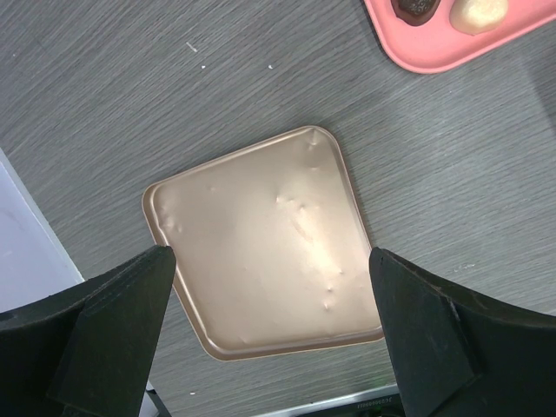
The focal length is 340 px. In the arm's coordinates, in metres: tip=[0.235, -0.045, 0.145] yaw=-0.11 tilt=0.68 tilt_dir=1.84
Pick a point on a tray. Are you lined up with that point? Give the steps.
Tray: at (261, 225)
Where the gripper would land, going straight down: (320, 194)
Gap right in the image ≈ -0.049 m
Gap up in the image ≈ -0.031 m
Image right, in the arm's axes = (cos(yaw), sin(yaw)) = (cos(-0.11), sin(-0.11)) = (0.994, -0.110)
Image up, in the arm's axes = (-sin(yaw), cos(yaw)) = (0.110, 0.994)
Move = gap right * image right + gap up * image up = -0.049 * (0.994, -0.110) + (-0.031) * (0.110, 0.994) = (-0.052, -0.025) m
Target = tip + move = (0.235, -0.045) + (-0.052, -0.025) = (0.183, -0.070) m
Length of the move = sqrt((-0.052)^2 + (-0.025)^2) = 0.058 m
Lined up (within 0.02 m)? 0.058 >= 0.02, so no
